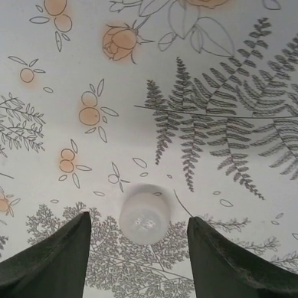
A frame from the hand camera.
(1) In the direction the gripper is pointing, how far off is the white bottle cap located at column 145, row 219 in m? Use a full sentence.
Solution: Along where the gripper points, the separation between its tips and the white bottle cap located at column 145, row 219 is 0.023 metres.
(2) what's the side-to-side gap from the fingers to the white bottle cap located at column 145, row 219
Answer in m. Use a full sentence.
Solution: To be in line with the white bottle cap located at column 145, row 219, the fingertips should slide 0.004 metres right.
